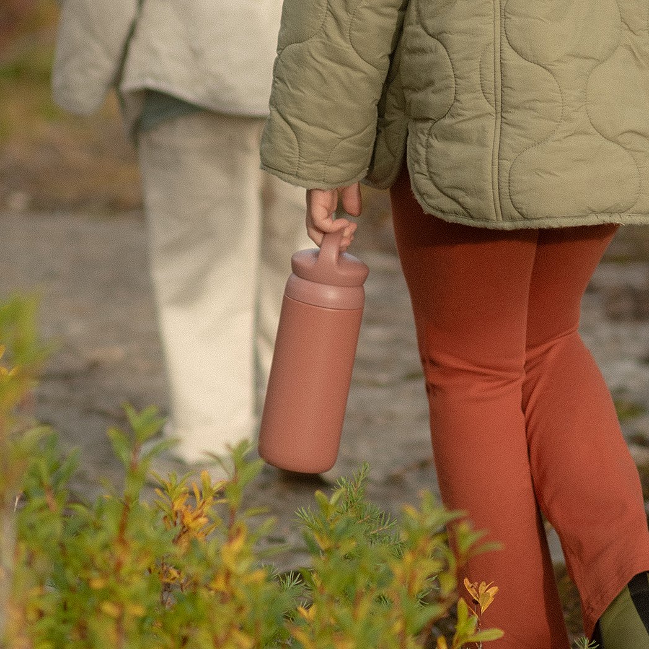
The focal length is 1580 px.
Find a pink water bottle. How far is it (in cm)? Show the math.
Position in the image: (313, 358)
Endpoints: (294, 469), (335, 233)
Size in pixels = √((335 - 294)² + (469 - 233)²) = 240 px
Physical size ≈ 22.2 cm
Distance = focal length · physical size / size in pixels = 1580 · 22.2 / 240 = 146.2 cm
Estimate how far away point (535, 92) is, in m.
1.295
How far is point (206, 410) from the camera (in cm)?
204.6
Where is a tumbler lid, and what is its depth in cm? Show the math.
Position in the image: (329, 264)
Endpoints: (292, 257), (369, 271)
Size in pixels = √((369 - 292)² + (271 - 257)²) = 78 px
Physical size ≈ 7.3 cm
Distance = focal length · physical size / size in pixels = 1580 · 7.3 / 78 = 147.9 cm
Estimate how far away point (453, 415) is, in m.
1.425
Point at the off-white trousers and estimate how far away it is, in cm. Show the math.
Position in the image: (216, 270)
Endpoints: (214, 114), (219, 454)
Size in pixels = √((219 - 214)² + (454 - 114)²) = 340 px
Physical size ≈ 43.6 cm
Distance = focal length · physical size / size in pixels = 1580 · 43.6 / 340 = 202.6 cm
